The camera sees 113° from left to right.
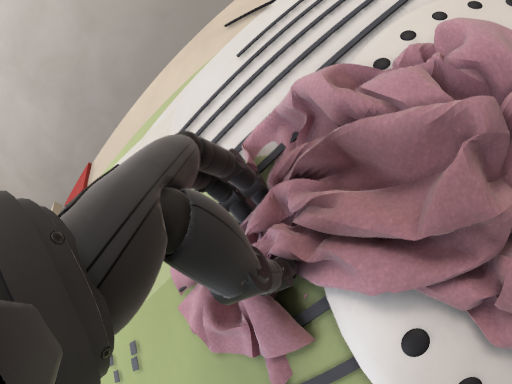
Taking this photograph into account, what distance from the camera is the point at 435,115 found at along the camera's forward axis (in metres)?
0.09

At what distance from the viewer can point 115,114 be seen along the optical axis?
53.80 inches

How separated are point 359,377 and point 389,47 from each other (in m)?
0.24

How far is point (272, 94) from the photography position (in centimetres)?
26.1

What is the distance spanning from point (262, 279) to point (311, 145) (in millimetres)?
95

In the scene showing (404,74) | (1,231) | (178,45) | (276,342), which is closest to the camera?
(1,231)

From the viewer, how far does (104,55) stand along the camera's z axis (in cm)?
109.9

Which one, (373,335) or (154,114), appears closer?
(373,335)

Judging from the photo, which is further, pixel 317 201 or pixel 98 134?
pixel 98 134

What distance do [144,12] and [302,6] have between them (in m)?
1.16

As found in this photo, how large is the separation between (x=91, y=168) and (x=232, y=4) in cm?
62.3

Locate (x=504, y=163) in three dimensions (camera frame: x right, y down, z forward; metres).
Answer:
(0.121, -0.014, 0.085)

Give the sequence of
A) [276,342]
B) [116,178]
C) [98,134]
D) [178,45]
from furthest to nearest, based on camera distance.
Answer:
[98,134] → [178,45] → [276,342] → [116,178]

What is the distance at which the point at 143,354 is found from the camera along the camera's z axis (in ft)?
0.75

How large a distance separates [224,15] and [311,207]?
0.57 metres

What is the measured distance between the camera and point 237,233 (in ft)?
0.32

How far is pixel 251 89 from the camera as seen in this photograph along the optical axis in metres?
0.29

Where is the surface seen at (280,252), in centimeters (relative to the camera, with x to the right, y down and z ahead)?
(1.4, 3.6, 15.1)

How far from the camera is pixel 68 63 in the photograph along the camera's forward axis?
1.03 metres

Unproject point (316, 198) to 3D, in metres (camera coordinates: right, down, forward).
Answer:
(0.034, 0.004, 0.143)

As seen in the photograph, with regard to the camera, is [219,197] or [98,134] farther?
[98,134]

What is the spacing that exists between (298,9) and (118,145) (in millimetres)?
503

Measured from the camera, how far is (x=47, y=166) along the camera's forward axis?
4.547 feet
